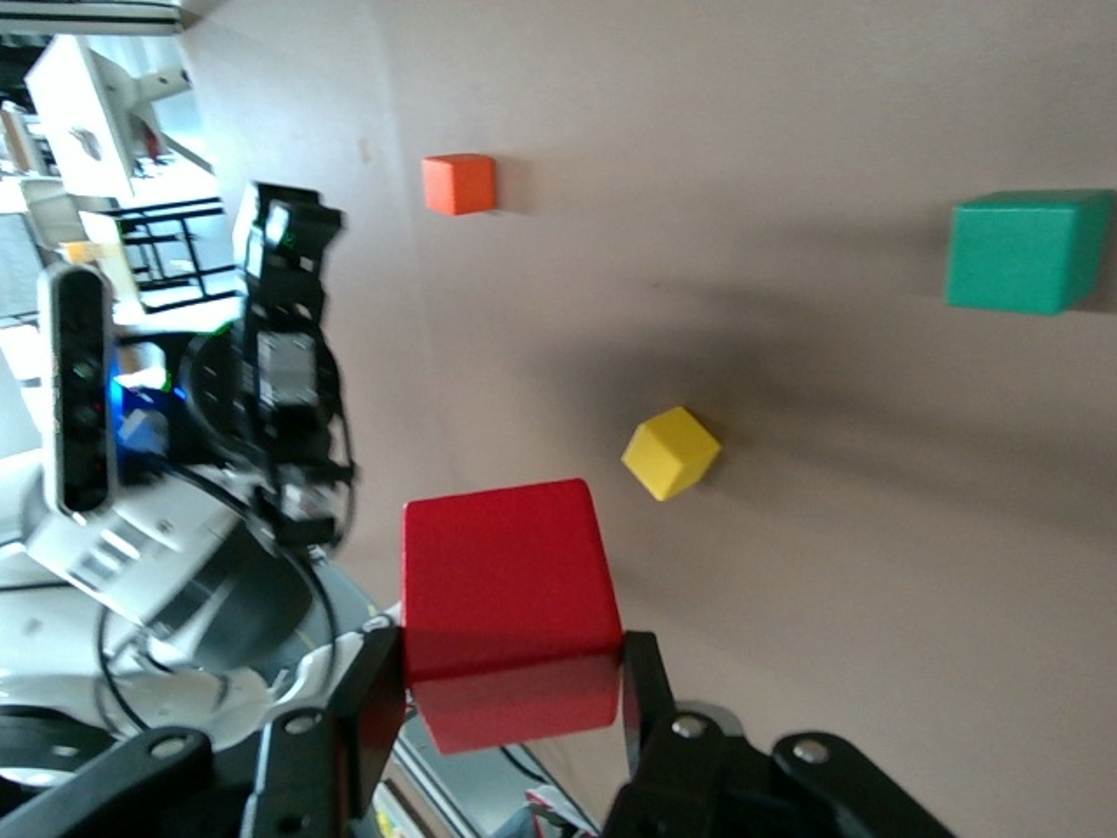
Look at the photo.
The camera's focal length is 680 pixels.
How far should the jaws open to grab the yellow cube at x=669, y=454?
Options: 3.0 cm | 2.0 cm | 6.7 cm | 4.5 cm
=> 6.7 cm
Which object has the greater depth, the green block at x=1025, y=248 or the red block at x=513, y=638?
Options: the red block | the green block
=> the green block
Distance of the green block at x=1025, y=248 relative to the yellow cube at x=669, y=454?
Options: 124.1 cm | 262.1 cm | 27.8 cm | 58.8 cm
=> 27.8 cm
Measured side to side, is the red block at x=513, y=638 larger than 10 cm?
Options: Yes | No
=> No
